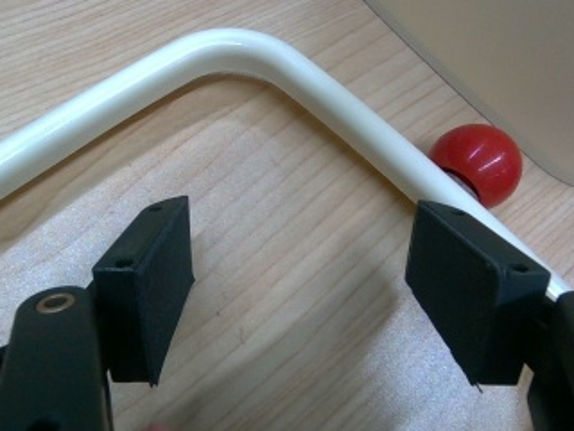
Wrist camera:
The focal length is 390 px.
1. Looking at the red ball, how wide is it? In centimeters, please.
About 2cm.
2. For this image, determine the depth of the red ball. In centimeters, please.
I'd estimate 11cm.
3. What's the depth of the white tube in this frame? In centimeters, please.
Close to 11cm.
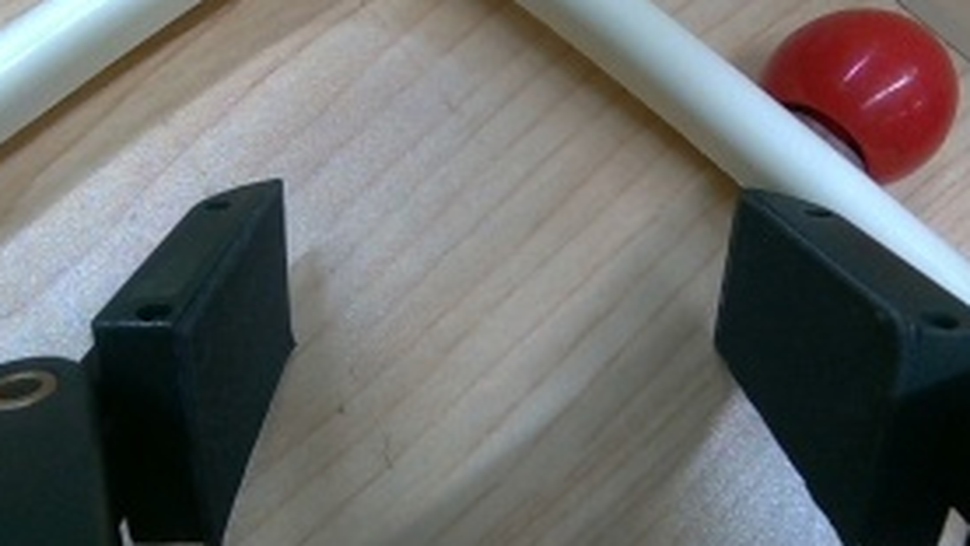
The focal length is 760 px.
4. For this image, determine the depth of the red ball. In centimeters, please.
I'd estimate 10cm.
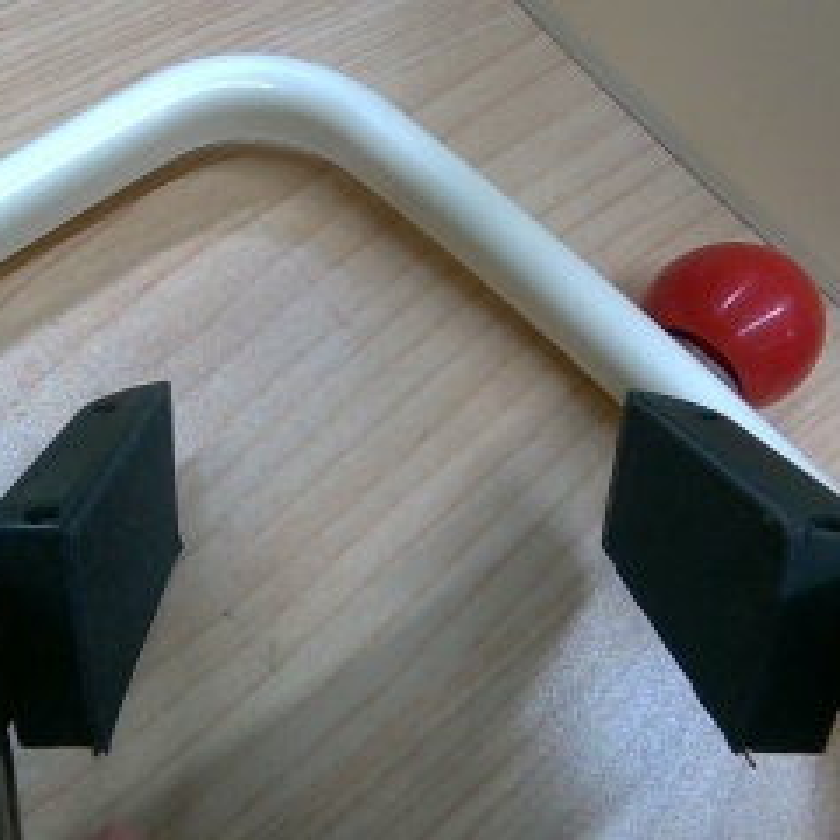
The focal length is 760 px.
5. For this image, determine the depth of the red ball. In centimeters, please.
I'd estimate 10cm.
